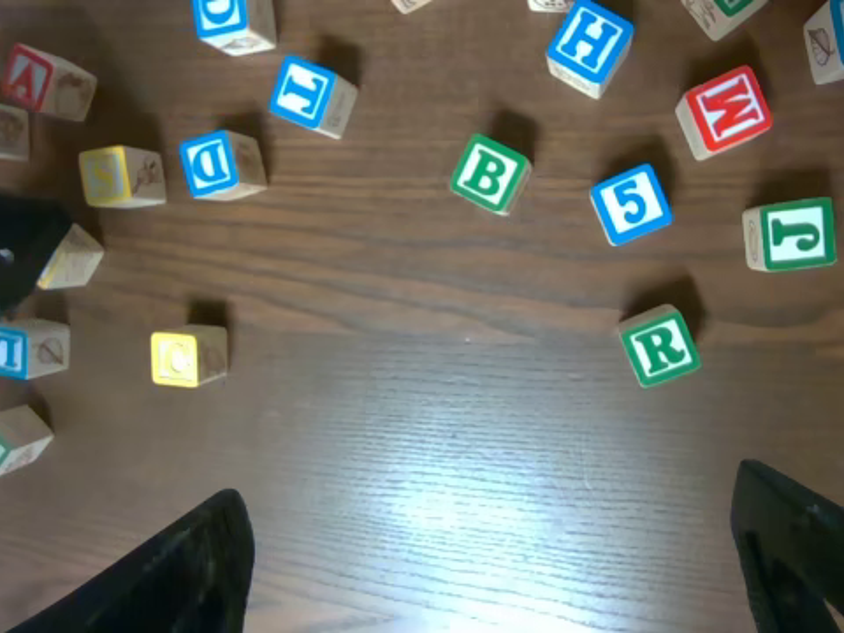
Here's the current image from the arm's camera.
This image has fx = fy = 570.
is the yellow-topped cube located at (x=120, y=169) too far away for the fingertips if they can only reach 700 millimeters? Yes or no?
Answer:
No.
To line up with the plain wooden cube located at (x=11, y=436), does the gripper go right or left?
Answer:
Left.
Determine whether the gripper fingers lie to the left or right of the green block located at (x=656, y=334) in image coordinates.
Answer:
Left.
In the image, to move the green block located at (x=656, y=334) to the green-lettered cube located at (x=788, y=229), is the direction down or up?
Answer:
Up.
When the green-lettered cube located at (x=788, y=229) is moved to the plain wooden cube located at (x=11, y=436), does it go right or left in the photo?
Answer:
Left.
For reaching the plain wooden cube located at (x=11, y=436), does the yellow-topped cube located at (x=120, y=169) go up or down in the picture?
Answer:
Down.
